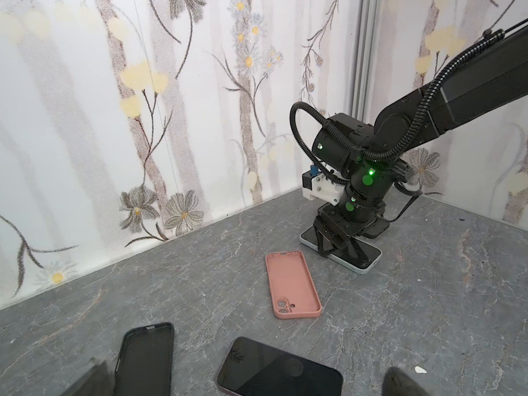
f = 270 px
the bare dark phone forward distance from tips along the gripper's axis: 151 mm.
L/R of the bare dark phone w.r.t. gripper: Right.
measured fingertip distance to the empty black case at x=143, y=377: 327 mm.
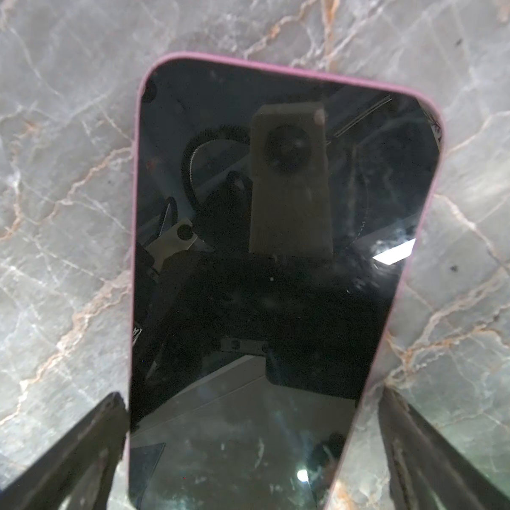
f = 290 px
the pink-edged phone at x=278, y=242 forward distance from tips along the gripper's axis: 9 mm.
